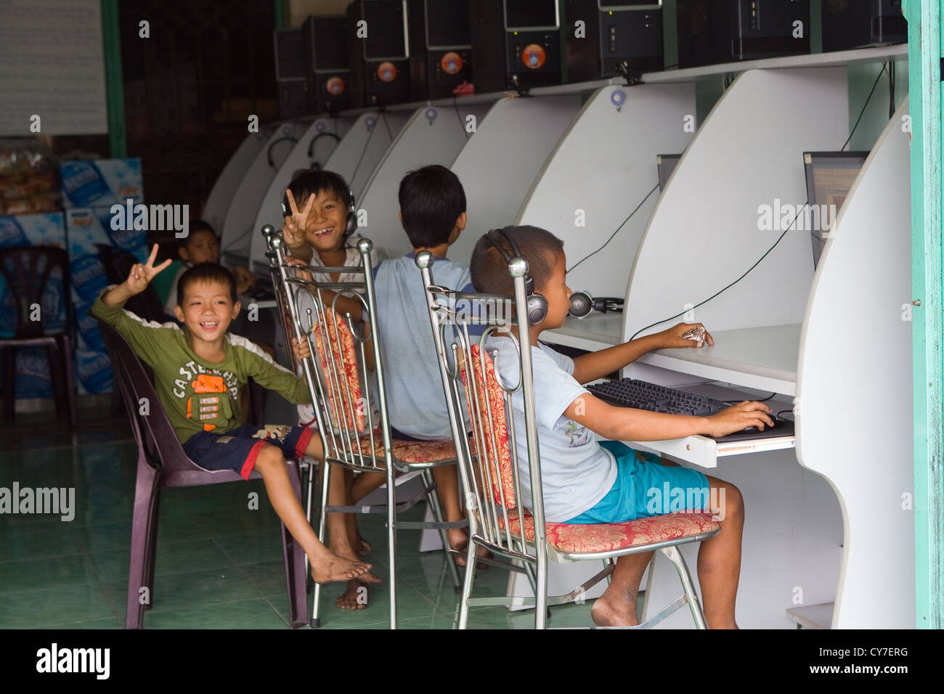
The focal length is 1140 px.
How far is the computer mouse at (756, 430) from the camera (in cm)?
181.2
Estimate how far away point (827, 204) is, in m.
2.176
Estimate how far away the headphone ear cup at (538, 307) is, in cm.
180.2
